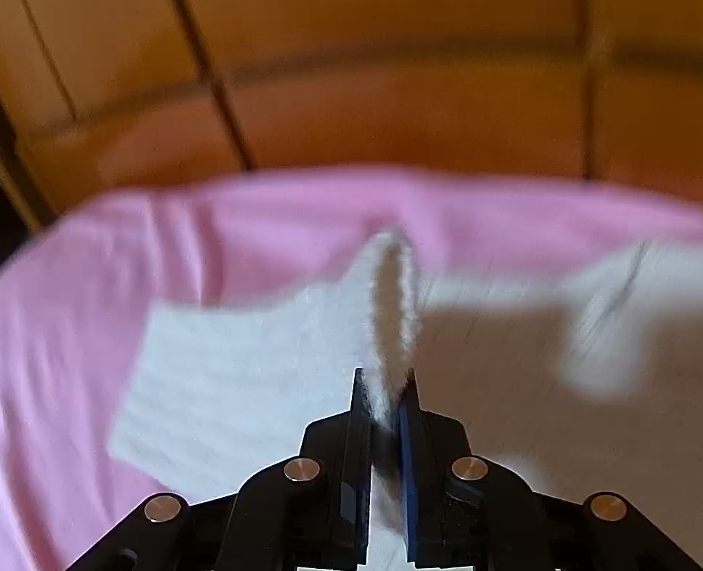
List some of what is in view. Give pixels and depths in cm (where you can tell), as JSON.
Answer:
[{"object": "sleeve", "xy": [395, 296]}, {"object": "pink sheet", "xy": [57, 368], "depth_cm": 40.4}, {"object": "sweater", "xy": [638, 441], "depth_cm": 18.7}]

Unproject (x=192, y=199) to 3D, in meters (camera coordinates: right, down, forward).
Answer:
(-0.199, -0.106, 0.529)

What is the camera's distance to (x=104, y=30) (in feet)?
1.519

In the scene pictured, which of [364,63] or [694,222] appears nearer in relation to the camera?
[694,222]

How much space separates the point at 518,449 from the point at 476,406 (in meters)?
0.035

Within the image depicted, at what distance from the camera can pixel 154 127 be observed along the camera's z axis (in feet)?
1.853

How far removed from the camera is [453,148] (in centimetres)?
38.7

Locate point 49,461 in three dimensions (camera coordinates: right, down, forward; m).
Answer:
(-0.290, 0.168, 0.333)

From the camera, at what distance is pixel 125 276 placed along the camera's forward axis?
0.468m

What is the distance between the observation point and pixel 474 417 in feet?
0.756

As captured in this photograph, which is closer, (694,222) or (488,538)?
(488,538)

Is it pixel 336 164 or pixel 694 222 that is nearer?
pixel 694 222

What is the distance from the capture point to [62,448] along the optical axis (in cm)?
33.9

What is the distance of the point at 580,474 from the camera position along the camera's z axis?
0.619 feet

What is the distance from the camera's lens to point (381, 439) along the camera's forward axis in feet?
0.345

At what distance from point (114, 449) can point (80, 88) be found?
57.2 cm

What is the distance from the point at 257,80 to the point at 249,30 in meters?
0.058

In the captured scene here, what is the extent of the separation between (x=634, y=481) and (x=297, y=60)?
1.404 ft
